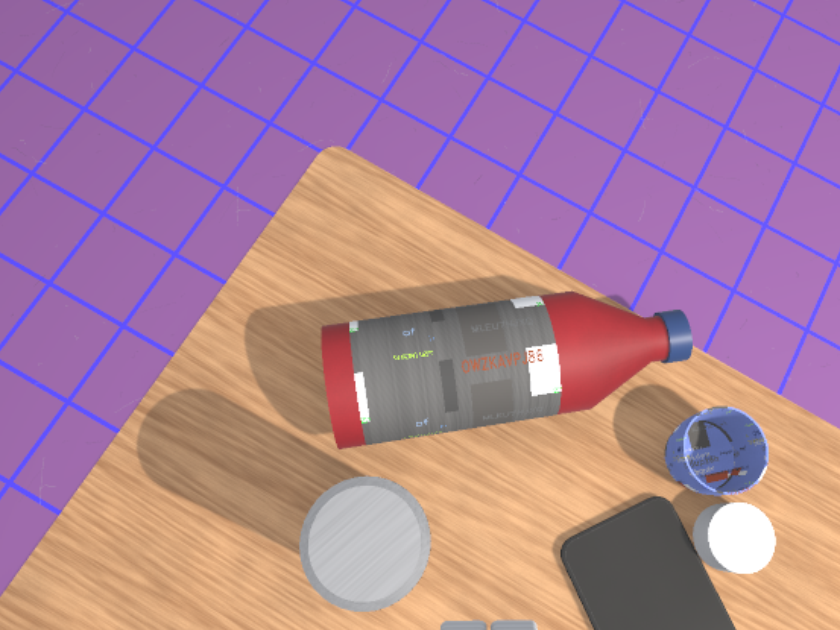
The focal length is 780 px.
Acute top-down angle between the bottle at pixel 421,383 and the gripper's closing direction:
9°
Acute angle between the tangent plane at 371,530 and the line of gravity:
90°
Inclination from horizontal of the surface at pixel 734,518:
0°
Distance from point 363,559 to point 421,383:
11.0cm
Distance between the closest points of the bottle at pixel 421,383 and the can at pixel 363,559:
2.3cm
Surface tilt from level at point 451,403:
42°
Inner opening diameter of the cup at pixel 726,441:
4.6cm
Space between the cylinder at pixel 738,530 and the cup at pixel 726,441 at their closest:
0.5cm
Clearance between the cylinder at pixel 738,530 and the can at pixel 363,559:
15.6cm
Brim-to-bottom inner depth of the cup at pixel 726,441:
3.9cm
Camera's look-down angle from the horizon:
75°
